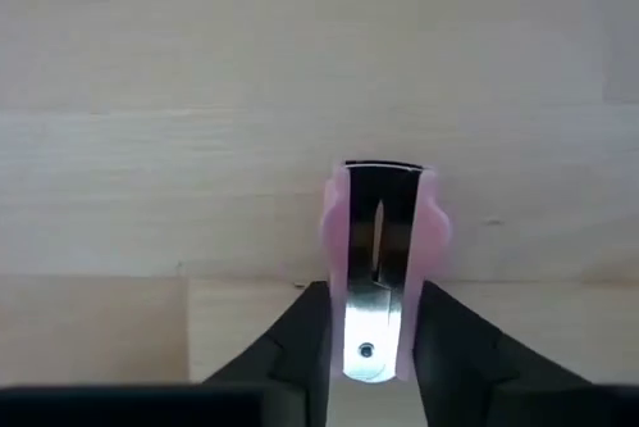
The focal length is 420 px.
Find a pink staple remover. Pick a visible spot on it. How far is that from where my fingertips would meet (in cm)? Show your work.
Where the fingertips would meet: at (373, 301), depth ≈ 10.9 cm
Pink staple remover: at (384, 223), depth ≈ 9.5 cm
Forward = object depth − fingertip depth = 9.5 − 10.9 = -1.4 cm
Right of the fingertips ≈ 0.1 cm
Down from the fingertips ≈ -2.0 cm
Straight-line distance = √(forward² + right² + down²) = √((-1.4)² + 0.1² + (-2.0)²) = 2.4 cm
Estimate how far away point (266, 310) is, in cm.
11.3
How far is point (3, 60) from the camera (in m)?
0.12
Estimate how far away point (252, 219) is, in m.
0.11
